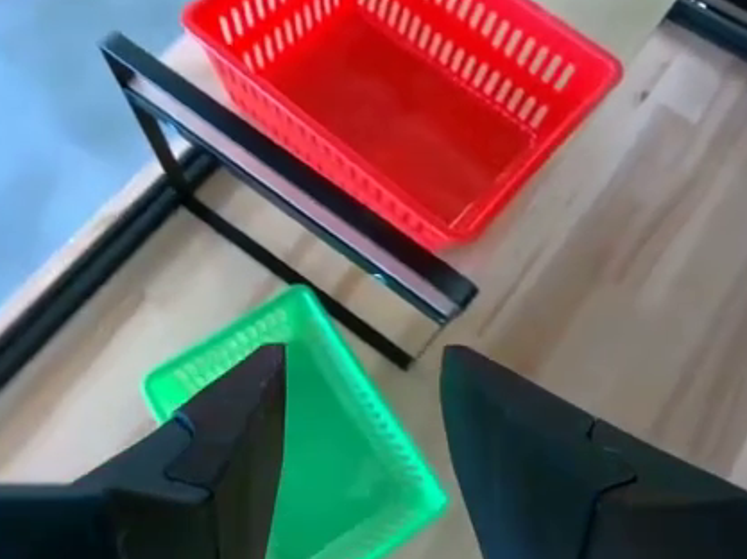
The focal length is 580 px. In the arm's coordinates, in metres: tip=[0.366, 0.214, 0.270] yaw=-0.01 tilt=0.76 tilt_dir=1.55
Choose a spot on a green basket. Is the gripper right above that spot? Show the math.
Green basket: pixel (317, 438)
Going straight down, the gripper lands at: (335, 481)
Gap right in the picture ≈ -0.011 m
Gap up in the picture ≈ 0.027 m
Picture right, in the arm's axes = (cos(yaw), sin(yaw)) = (cos(-0.01), sin(-0.01)) = (1.000, -0.010)
Picture up, in the arm's axes = (-sin(yaw), cos(yaw)) = (0.010, 1.000)
Move = gap right × picture right + gap up × picture up = -0.011 × (1.000, -0.010) + 0.027 × (0.010, 1.000) = (-0.011, 0.027) m
New position = tip + move = (0.366, 0.214) + (-0.011, 0.027) = (0.355, 0.241) m
Distance to move = √((-0.011)² + 0.027²) = 0.029 m
Lined up (within 0.02 m)? 0.029 ≥ 0.02, so no
